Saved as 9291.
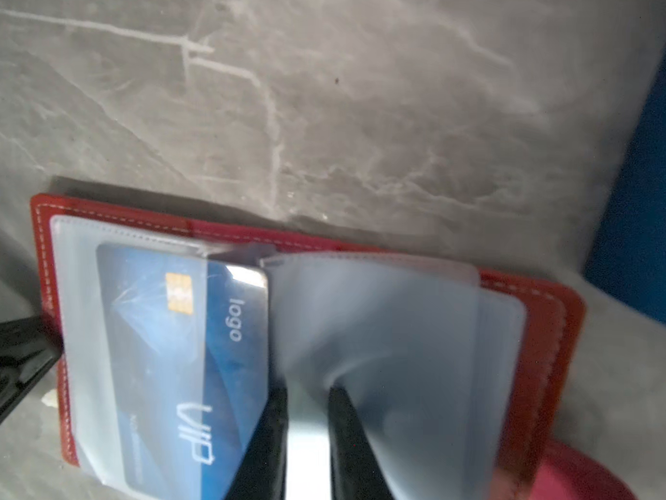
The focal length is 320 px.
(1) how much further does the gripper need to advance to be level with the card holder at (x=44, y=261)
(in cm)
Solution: 3.1
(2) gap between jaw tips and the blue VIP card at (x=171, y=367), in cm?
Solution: 4.1
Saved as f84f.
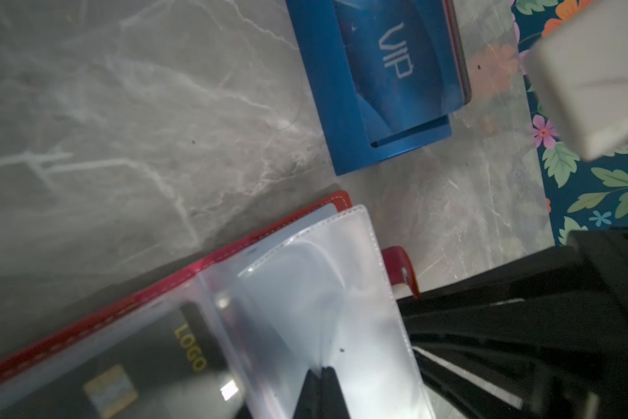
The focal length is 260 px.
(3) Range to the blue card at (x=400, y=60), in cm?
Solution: 12.3
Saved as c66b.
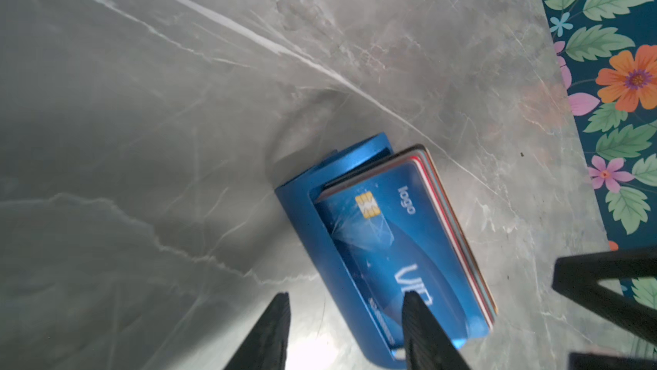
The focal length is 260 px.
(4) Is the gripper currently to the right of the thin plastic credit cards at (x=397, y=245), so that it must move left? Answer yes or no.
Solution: No.
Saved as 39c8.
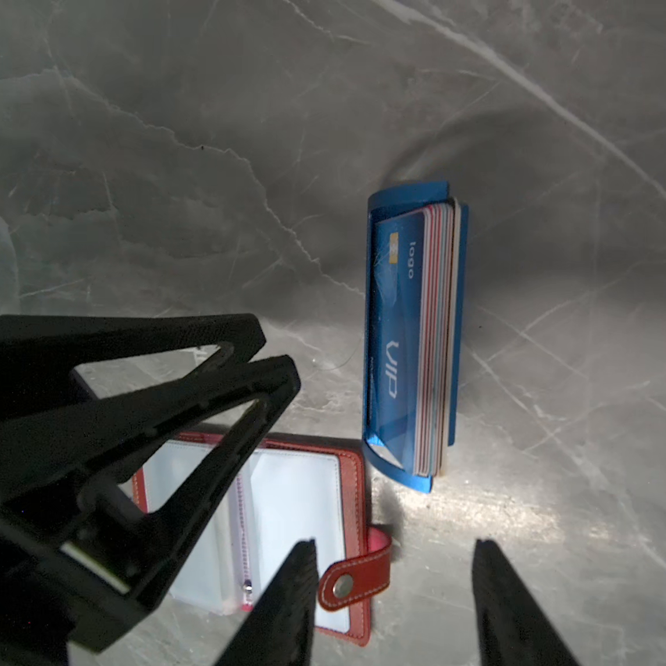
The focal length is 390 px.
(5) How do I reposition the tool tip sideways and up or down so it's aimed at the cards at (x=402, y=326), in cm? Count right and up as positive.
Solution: [0.6, 2.3]
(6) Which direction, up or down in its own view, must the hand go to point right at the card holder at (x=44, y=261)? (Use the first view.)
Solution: up
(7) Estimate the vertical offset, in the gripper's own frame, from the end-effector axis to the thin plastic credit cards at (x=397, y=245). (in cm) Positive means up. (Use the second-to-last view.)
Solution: 0.2
